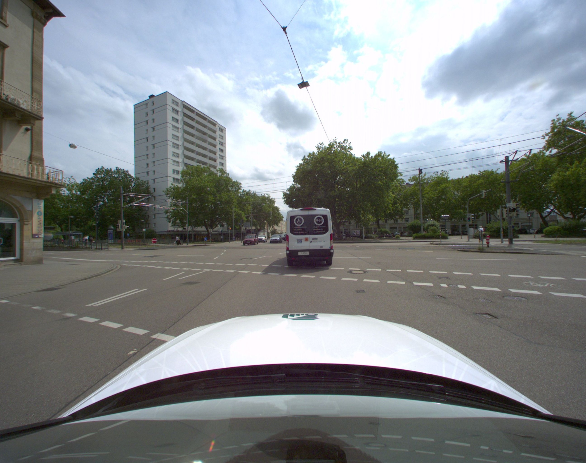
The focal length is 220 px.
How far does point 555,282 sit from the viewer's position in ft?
18.7

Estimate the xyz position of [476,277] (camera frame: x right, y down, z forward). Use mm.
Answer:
(5353, 1391, 6525)

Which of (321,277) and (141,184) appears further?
(141,184)

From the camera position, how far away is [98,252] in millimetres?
25804

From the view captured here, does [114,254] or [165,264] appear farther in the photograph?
[114,254]

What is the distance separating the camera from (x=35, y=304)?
5435 millimetres

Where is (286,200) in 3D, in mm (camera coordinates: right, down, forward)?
(-2065, -5948, 44126)

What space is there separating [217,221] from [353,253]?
223 ft

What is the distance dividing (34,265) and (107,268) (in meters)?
5.27

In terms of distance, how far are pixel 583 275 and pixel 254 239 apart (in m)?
27.9

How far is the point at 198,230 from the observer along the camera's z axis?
3011 inches

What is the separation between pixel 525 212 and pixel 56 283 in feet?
338

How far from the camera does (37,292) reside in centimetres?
705

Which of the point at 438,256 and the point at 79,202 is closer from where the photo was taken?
the point at 438,256

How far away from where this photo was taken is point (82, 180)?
205 ft

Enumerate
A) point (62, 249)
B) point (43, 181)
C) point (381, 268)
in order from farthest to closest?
1. point (62, 249)
2. point (43, 181)
3. point (381, 268)

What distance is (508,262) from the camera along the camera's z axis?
8.79 meters

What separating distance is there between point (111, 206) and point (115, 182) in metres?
6.67

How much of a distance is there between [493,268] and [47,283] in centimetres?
1620

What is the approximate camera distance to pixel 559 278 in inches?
245

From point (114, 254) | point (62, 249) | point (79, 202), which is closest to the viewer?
point (114, 254)

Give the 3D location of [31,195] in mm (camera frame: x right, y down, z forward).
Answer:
(-15097, -1950, 12453)

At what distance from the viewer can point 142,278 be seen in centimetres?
864
